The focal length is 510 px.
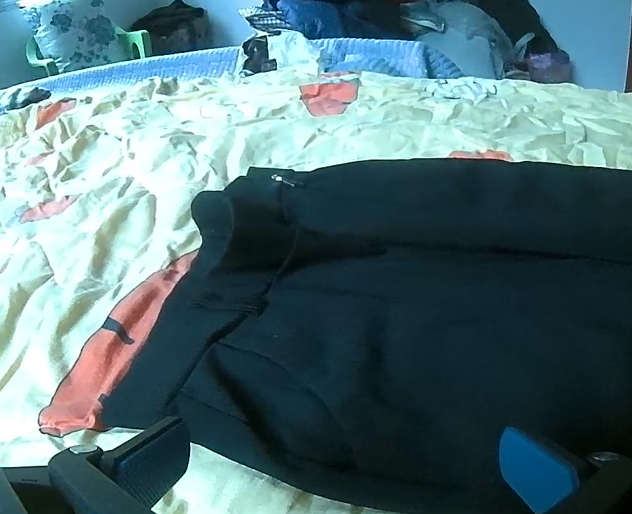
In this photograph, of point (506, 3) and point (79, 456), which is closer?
point (79, 456)

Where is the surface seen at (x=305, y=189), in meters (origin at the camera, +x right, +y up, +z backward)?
(-0.008, 0.046, -0.342)

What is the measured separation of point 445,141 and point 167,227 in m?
0.27

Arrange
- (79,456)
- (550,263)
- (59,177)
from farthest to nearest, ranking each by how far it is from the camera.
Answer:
1. (59,177)
2. (550,263)
3. (79,456)

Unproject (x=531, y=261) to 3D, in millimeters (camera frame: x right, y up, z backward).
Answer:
(128, -1, -283)

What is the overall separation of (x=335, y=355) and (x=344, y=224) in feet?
0.34

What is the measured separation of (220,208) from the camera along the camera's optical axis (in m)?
0.31

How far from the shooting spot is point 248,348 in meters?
0.24

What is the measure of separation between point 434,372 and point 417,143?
310 millimetres

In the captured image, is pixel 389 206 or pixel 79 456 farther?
pixel 389 206

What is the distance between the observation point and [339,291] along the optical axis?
0.913 ft

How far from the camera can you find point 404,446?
185 mm

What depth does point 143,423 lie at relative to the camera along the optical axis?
0.21 m

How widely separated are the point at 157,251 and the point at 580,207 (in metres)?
0.29

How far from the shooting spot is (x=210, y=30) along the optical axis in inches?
104.86

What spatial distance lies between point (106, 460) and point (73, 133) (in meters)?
0.68

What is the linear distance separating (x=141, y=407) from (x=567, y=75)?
2344 mm

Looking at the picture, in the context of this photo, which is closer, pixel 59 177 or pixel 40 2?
pixel 59 177

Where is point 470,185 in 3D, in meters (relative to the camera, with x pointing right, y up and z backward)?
(0.108, 0.051, -0.344)

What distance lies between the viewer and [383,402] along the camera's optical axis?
20.5cm

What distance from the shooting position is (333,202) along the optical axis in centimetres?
32.3

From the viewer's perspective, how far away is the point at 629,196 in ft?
1.00

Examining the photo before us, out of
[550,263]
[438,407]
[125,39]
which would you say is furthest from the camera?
[125,39]
